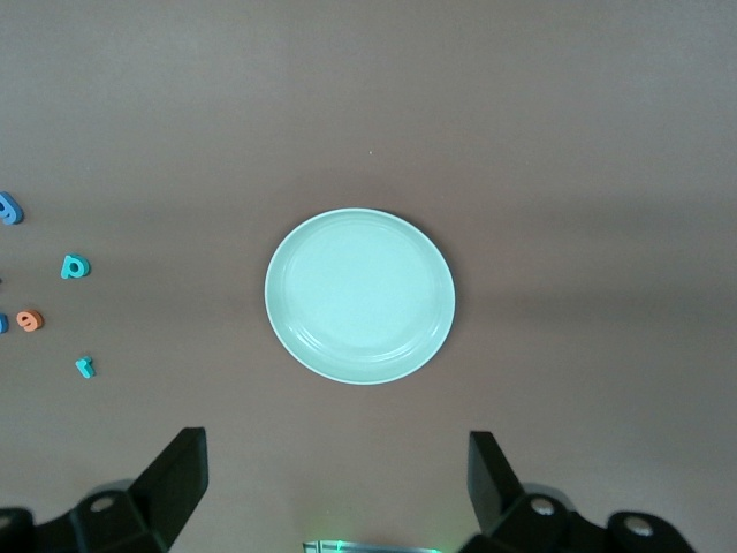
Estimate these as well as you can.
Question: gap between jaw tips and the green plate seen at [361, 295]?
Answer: 0.320 m

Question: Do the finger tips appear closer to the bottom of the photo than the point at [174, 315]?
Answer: yes

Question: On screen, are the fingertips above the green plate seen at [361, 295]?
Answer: no

